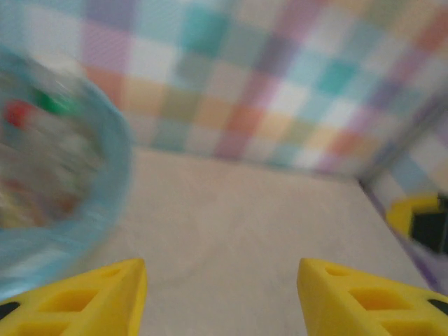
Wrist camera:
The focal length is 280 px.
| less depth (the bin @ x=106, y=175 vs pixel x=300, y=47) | bin @ x=106, y=175 |
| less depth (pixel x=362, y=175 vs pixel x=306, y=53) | pixel x=306, y=53 |
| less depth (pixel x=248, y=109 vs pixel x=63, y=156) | pixel x=63, y=156 |
